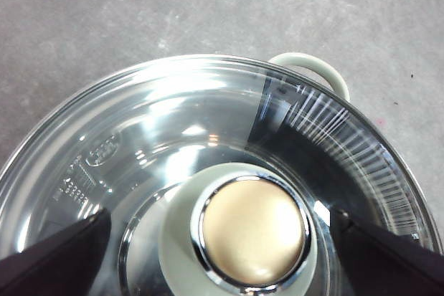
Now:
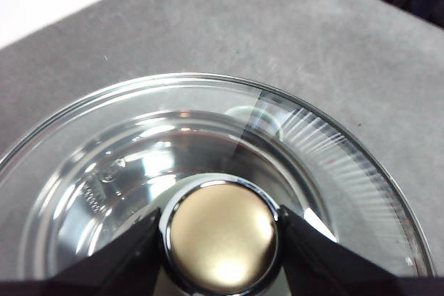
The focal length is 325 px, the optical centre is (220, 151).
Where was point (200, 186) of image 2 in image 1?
moved
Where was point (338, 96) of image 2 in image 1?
[386, 36]
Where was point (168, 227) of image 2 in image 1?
moved
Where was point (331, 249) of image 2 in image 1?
on the gripper
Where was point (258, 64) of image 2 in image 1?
out of view
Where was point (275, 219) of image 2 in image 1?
moved
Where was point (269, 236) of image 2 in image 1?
moved
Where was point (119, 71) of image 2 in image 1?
out of view
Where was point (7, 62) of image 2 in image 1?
out of view
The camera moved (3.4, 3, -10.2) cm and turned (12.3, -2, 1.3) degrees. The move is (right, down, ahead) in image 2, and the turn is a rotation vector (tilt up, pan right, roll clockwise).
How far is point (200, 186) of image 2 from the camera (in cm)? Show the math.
Same point in image 1: it moved, so can't triangulate
Depth by eye ≈ 11.5 cm
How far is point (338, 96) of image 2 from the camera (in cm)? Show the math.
Same point in image 1: (386, 36)
Lens distortion: small
With the camera's turn undone = (386, 36) rotated by (-12.3, 2, -1.3) degrees = (390, 105)
Disparity in x = 390 - 338 = 52 px
Pixels from centre = 390 - 220 = 170 px
Depth = (focal length * move right - pixels from centre * move ahead) / disparity = (325 * 3.4 - 170 * (-10.2)) / 52 = (1105 - (-1734)) / 52 = 2839 / 52 = 54.6 cm
